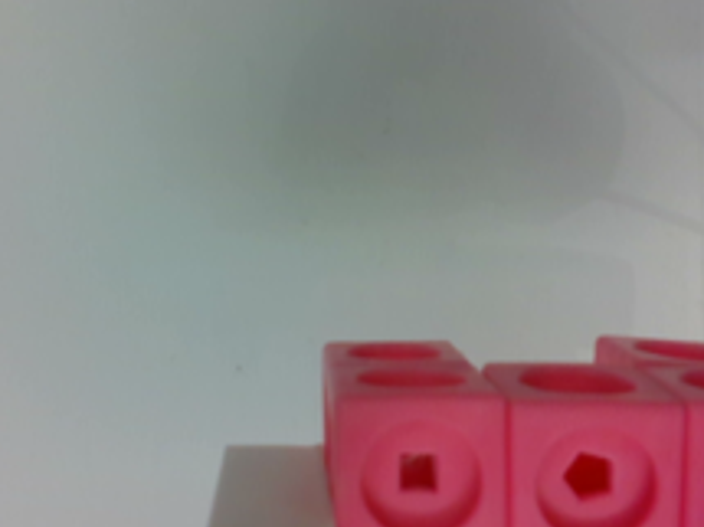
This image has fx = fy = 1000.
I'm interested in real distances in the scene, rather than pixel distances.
The segment joining the spot at pixel <679, 184> and the spot at pixel <116, 384> has a length of 12.8 cm.
In this image, the depth of the spot at pixel <410, 181> is roughly 21.5 cm.
The spot at pixel <492, 96> and the spot at pixel <410, 181> sit about 2.5 cm from each other.
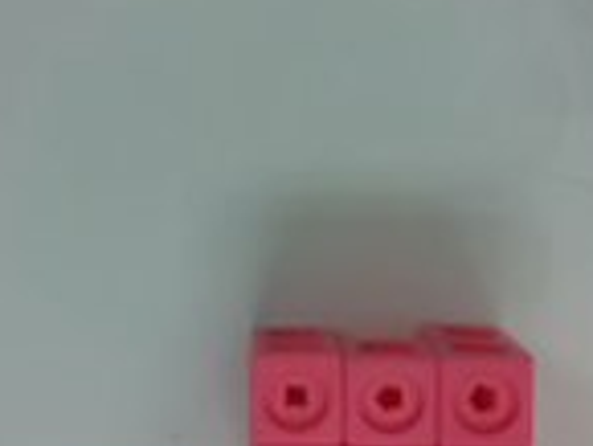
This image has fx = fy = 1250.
The segment joining the spot at pixel <116, 300> and the spot at pixel <87, 333> has a length of 1.0 cm.
In this image, the depth of the spot at pixel <116, 300> is roughly 29.7 cm.
The spot at pixel <513, 214> and the spot at pixel <42, 411> sit about 12.1 cm from each other.
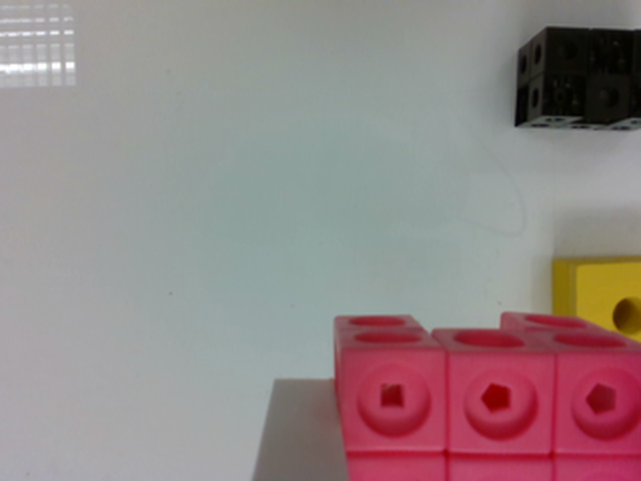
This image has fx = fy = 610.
The segment joining the spot at pixel <335, 217> and the spot at pixel <175, 343> has a length of 10.3 cm.
In this image, the depth of the spot at pixel <335, 217> is roughly 30.7 cm.
The spot at pixel <171, 283> and the spot at pixel <449, 173> sit about 15.0 cm from each other.
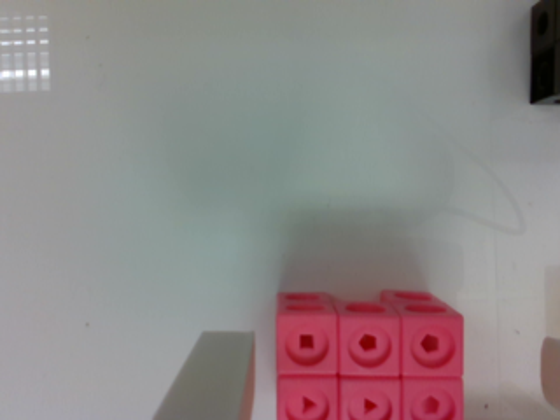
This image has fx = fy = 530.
The segment joining the spot at pixel <438, 336> and the spot at pixel <377, 224> has a length of 5.2 cm.
In this image, the depth of the spot at pixel <74, 69> is roughly 20.7 cm.
The spot at pixel <181, 223> and the spot at pixel <314, 42> sit about 8.6 cm from each other.
